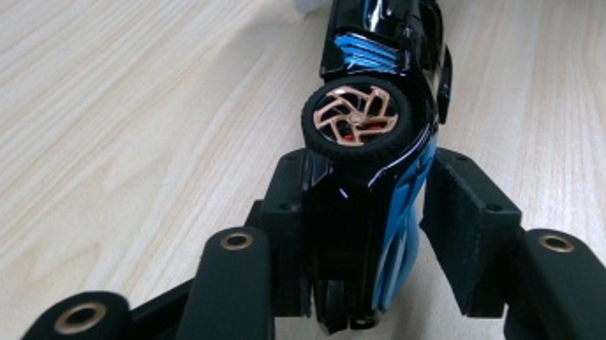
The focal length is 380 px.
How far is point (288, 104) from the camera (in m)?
0.169
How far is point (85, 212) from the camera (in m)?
0.144
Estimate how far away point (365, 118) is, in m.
0.078
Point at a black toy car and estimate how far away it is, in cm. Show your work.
Pixel: (376, 111)
Edge pixels: (302, 123), (434, 152)
Size in pixels = √((434 - 302)² + (152 - 123)²) = 135 px
Physical size ≈ 2.8 cm
Distance from the camera = focal length × physical size / size in pixels = 380 × 2.8 / 135 = 7.9 cm
